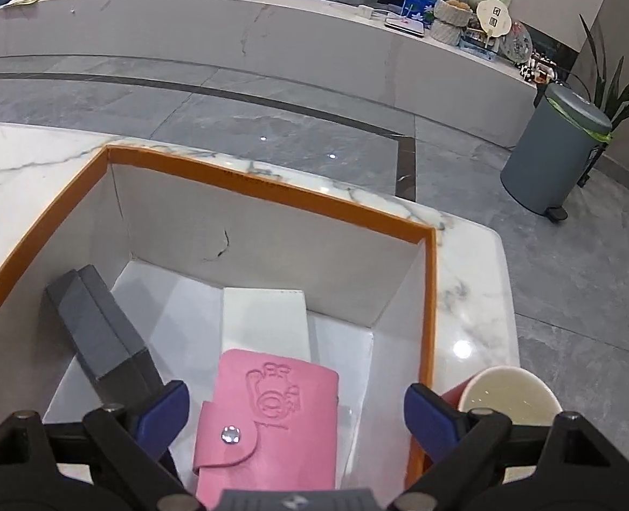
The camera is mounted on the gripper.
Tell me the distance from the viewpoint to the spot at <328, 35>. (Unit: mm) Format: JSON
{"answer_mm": 1261}
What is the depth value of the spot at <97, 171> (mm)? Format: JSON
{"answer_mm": 219}
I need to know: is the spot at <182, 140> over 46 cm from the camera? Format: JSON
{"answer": true}
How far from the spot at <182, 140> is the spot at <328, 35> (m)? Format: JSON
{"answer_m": 0.641}
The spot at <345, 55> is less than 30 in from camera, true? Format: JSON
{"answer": false}
